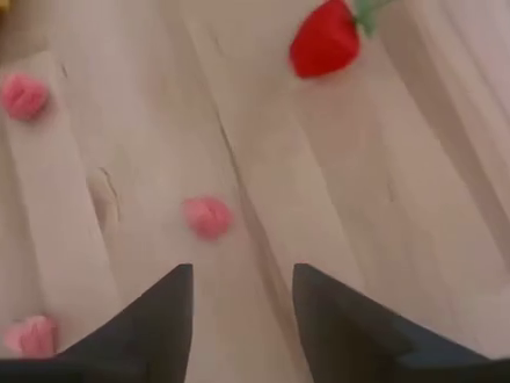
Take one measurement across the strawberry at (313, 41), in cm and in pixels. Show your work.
Actual span ≈ 4.0 cm
Opposite edges: (288, 51), (355, 27)
Span in the image = √((355 − 288)² + (51 − 27)²) = 71 px
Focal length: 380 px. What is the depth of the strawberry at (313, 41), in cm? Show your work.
Distance from the camera = focal length × actual span ÷ span in the image = 380 × 4.0 ÷ 71 = 21.4 cm
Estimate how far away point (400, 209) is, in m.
0.22
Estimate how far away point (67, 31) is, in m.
0.25
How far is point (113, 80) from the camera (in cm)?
24.6
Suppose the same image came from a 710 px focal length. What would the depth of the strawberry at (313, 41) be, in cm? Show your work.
Distance from the camera = focal length × actual span ÷ span in the image = 710 × 4.0 ÷ 71 = 40.0 cm
